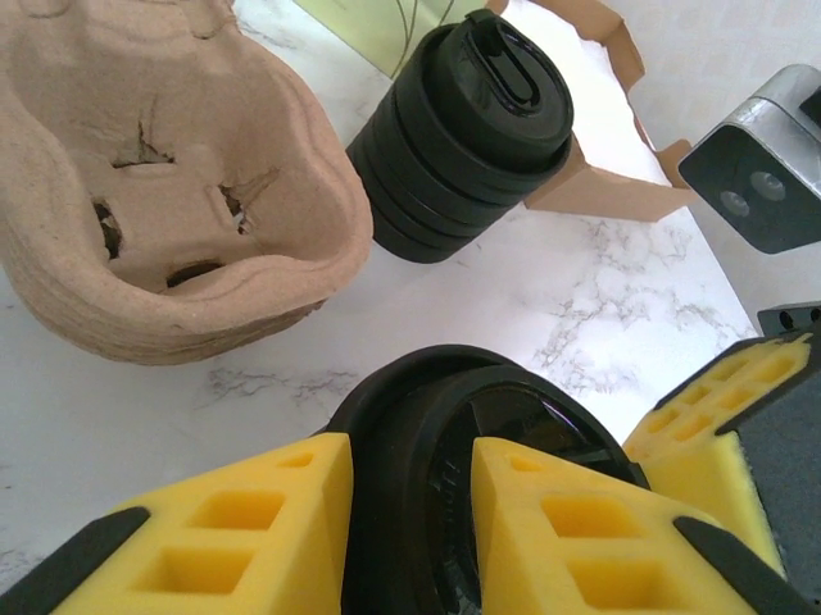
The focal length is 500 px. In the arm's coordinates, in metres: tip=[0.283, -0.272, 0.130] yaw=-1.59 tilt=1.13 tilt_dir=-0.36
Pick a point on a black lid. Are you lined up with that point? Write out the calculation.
Black lid: at (513, 429)
Where the gripper would land if lowered straight down: (413, 461)
Gap right in the picture ≈ 0.027 m
Gap up in the picture ≈ 0.011 m
Picture right, in the arm's axes = (cos(yaw), sin(yaw)) = (cos(-1.59), sin(-1.59)) = (-0.019, -1.000)
Picture up, in the arm's axes = (-sin(yaw), cos(yaw)) = (1.000, -0.019)
Move = gap right × picture right + gap up × picture up = 0.027 × (-0.019, -1.000) + 0.011 × (1.000, -0.019) = (0.010, -0.027) m
Goal = tip + move = (0.283, -0.272) + (0.010, -0.027) = (0.293, -0.299) m
Length of the move = √(0.010² + (-0.027)²) = 0.029 m
Lined up (within 0.02 m)? 0.029 ≥ 0.02, so no
